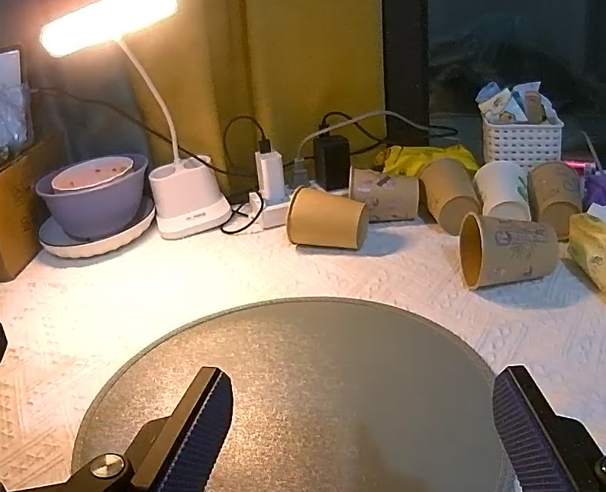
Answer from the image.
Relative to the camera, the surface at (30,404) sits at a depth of 34.3 cm.
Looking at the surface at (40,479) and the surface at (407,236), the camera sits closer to the surface at (40,479).
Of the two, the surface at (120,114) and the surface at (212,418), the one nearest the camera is the surface at (212,418).
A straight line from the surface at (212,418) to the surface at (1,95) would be 67.6 cm long.
